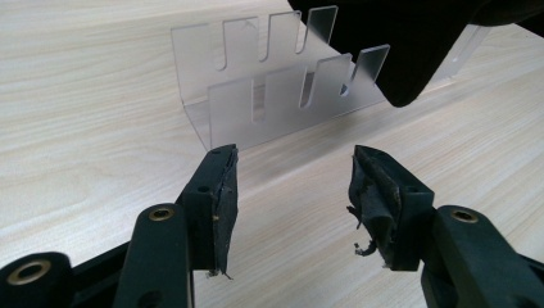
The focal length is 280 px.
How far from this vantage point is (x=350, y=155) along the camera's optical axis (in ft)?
0.746

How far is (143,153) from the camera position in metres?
0.202

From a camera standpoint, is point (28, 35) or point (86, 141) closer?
point (86, 141)

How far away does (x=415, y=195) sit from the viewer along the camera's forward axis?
7.2 cm

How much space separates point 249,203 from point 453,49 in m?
0.253

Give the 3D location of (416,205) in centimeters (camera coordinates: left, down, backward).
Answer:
(-3.8, 1.4, -7.3)

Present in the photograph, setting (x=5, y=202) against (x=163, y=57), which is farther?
(x=163, y=57)

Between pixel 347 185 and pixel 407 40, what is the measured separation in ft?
0.359

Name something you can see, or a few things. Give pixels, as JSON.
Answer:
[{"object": "rack", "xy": [257, 109]}]

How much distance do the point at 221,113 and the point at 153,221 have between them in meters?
0.108

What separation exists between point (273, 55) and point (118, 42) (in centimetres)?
16.5

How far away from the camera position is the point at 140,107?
230 mm

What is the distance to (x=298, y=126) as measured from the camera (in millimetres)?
228

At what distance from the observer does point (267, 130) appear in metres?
0.208

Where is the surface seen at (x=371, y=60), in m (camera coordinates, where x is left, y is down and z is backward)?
(-0.075, -0.070, -0.209)

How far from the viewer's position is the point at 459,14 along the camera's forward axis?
5.95 inches

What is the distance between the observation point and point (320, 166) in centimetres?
21.6
